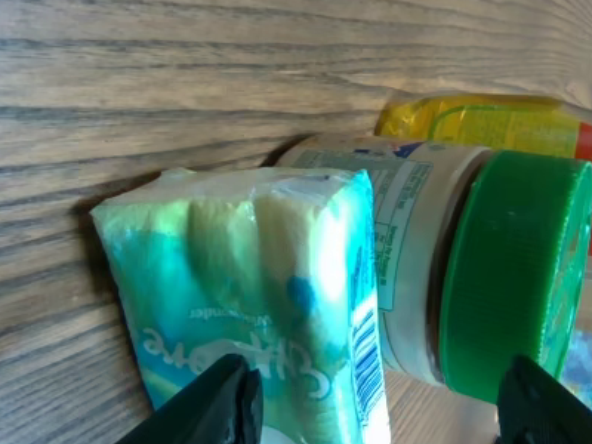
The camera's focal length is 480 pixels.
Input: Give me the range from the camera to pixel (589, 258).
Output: 147 mm
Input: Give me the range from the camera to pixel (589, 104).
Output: 663 mm
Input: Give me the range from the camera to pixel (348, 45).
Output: 166 mm
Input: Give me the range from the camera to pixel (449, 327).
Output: 99 mm
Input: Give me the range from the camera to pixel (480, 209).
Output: 99 mm
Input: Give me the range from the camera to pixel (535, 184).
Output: 99 mm
